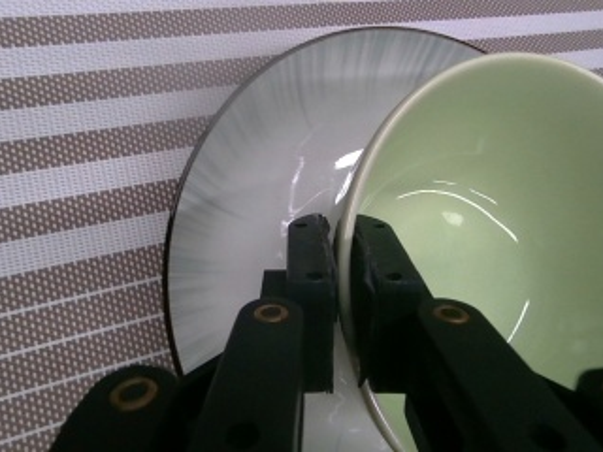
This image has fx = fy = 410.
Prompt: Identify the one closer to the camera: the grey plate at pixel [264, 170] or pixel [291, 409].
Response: Pixel [291, 409]

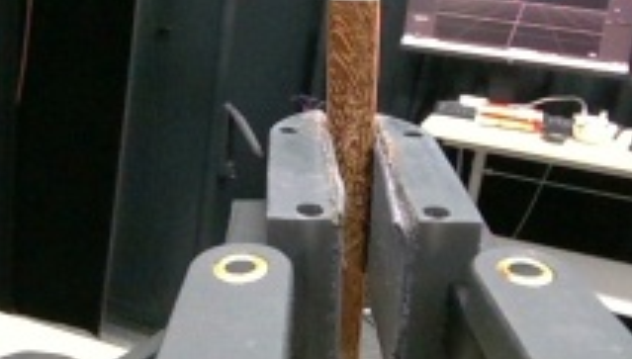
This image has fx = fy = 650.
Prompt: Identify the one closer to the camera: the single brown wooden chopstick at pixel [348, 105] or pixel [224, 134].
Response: The single brown wooden chopstick at pixel [348, 105]

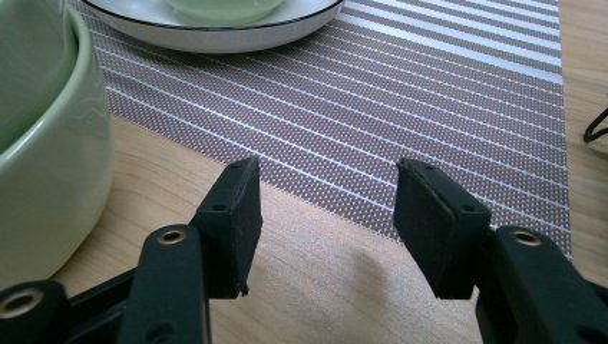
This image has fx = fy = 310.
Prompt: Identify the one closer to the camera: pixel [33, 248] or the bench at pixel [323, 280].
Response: Pixel [33, 248]

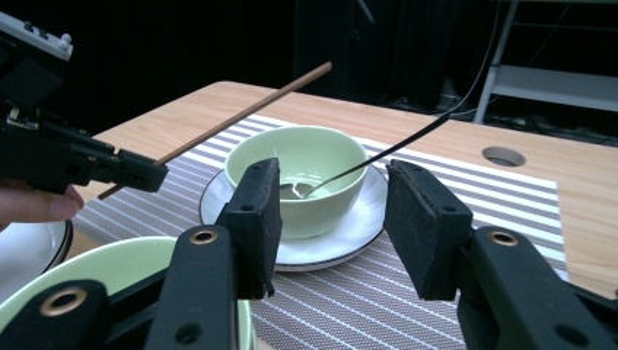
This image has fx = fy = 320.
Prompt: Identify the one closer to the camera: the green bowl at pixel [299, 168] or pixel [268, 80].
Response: The green bowl at pixel [299, 168]

